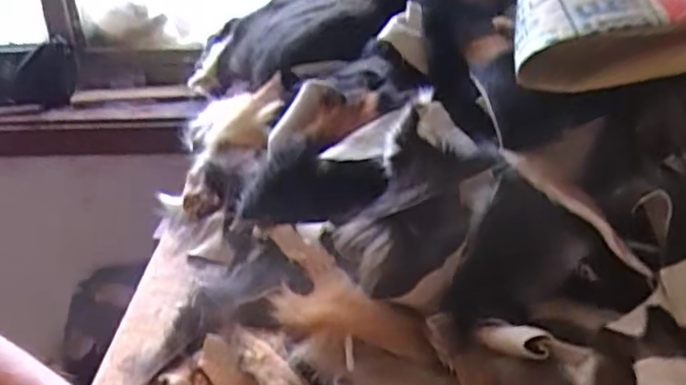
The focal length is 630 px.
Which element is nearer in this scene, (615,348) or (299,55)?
(615,348)

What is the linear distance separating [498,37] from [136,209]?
2.483 ft

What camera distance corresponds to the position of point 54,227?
1.180m

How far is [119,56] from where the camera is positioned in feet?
4.014

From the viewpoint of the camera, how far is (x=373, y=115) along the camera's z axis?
0.615 m

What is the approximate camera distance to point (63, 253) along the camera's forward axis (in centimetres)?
120.6

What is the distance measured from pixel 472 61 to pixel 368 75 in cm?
12.6

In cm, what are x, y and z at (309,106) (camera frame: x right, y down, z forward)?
(-3.4, -8.8, 63.2)

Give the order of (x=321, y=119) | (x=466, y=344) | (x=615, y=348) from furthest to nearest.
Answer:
1. (x=321, y=119)
2. (x=466, y=344)
3. (x=615, y=348)

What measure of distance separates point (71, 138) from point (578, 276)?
91.6cm

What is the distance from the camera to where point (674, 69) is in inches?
19.84

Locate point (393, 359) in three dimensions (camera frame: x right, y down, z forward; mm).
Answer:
(41, 135, 516)

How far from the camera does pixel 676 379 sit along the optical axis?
1.406ft

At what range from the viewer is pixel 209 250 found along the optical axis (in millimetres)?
679

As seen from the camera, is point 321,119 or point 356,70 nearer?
point 321,119

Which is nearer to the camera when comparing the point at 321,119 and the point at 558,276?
the point at 558,276

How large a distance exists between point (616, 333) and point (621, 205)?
0.111 meters

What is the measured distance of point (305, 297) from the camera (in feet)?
1.761

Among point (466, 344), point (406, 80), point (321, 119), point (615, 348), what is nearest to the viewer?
point (615, 348)

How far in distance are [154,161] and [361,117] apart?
59.1 cm

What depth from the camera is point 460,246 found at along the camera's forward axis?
0.492 m

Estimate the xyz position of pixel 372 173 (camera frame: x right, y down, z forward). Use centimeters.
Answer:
(2.7, -1.8, 58.0)

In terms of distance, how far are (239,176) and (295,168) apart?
89 mm
